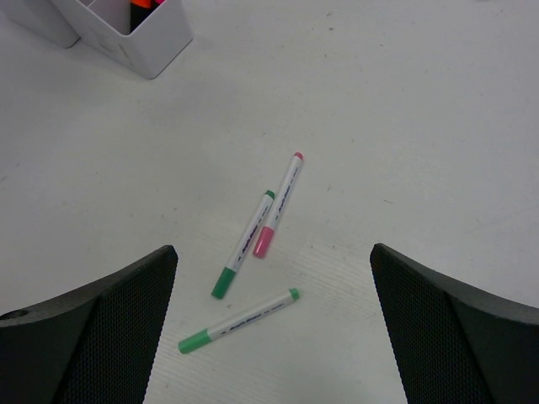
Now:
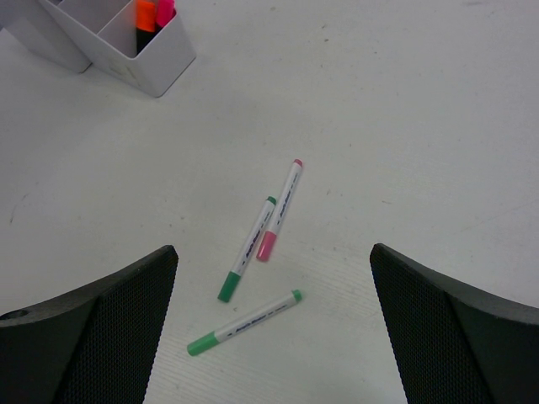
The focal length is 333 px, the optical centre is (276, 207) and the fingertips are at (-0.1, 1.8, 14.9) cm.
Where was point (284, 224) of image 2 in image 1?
[282, 220]
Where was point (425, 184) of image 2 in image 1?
[428, 184]
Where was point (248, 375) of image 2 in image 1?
[241, 375]
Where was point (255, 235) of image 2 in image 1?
[252, 230]
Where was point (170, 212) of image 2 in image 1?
[162, 202]
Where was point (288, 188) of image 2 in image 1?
[288, 183]
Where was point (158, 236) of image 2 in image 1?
[149, 227]
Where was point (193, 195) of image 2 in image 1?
[187, 186]
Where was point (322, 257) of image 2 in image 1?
[320, 255]
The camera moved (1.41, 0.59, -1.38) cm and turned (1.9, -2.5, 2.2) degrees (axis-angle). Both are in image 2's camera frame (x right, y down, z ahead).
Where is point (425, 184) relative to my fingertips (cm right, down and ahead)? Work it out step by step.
In image 1: (428, 184)
Lens distortion: small
With the camera's turn undone = (428, 184) rotated by (-1.9, 2.5, -2.2) degrees = (445, 188)
Parallax in x = 445 - 425 = 20 px
Pixels from centre = 445 - 276 = 169 px
Depth = (focal length · move right - pixels from centre · move ahead) / parallax = (333 · 1.41 - 169 · (-1.38)) / 20 = (469.53 - (-233.22)) / 20 = 702.75 / 20 = 35.1 cm
Right of the camera ≈ 15.9 cm
Down from the camera ≈ -2.4 cm
From the fingertips = (right, down, depth) - fingertips = (15.9, -2.4, 35.1) - (-0.1, 1.8, 14.9) = (16.0, -4.2, 20.2) cm
Would closing now pinch that exact spot? no
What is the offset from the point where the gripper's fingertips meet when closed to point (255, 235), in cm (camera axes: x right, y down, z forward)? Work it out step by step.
In image 1: (252, 230)
Lens distortion: small
With the camera's turn undone = (252, 230) rotated by (-1.9, 2.5, -2.2) degrees = (268, 242)
Parallax in x = 268 - 255 = 13 px
Pixels from centre = 268 - 276 = -8 px
Depth = (focal length · move right - pixels from centre · move ahead) / parallax = (333 · 1.41 - (-8) · (-1.38)) / 13 = (469.53 - 11.04) / 13 = 458.49 / 13 = 35.3 cm
Right of the camera = (x - centre x) · depth / focal length = (255 - 276) · 35.3 / 333 = -2.2 cm
Down from the camera = (y - centre y) · depth / focal length = (235 - 207) · 35.3 / 333 = 3.0 cm
From the fingertips = (right, down, depth) - fingertips = (-2.2, 3.0, 35.3) - (-0.1, 1.8, 14.9) = (-2.1, 1.2, 20.4) cm
Would closing now pinch that exact spot? no
